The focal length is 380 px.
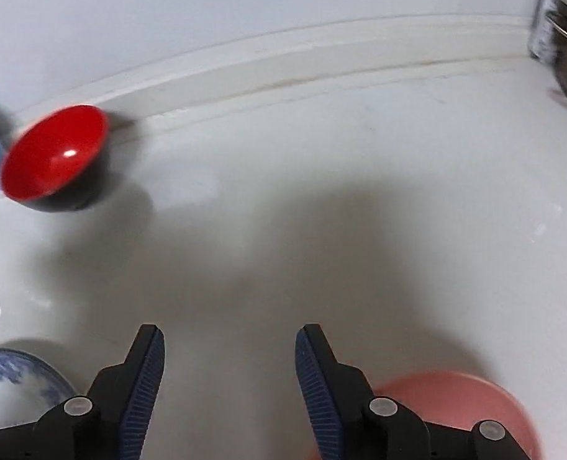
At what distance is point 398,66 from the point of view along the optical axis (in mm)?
382

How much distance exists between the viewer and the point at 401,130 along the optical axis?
33.0cm

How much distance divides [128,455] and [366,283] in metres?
0.21

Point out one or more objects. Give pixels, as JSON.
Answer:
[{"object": "salmon-pink plastic bowl", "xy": [497, 413]}]

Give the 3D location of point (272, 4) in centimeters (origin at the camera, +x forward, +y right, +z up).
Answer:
(31.0, -0.3, 20.8)

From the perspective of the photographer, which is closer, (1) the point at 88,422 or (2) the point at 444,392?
(1) the point at 88,422

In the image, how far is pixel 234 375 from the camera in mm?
225

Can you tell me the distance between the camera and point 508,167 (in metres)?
0.30

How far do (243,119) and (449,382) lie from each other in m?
0.28

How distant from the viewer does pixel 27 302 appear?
0.26 metres

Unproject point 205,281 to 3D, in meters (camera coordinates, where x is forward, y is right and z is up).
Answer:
(0.263, -0.054, -0.036)

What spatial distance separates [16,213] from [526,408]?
1.520 feet

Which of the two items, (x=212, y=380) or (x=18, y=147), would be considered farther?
(x=18, y=147)

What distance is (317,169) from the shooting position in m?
0.31

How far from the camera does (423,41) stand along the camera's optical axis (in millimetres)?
362

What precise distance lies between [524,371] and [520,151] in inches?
8.02

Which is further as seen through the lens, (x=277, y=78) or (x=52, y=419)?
(x=277, y=78)

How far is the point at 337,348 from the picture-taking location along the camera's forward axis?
0.23 metres
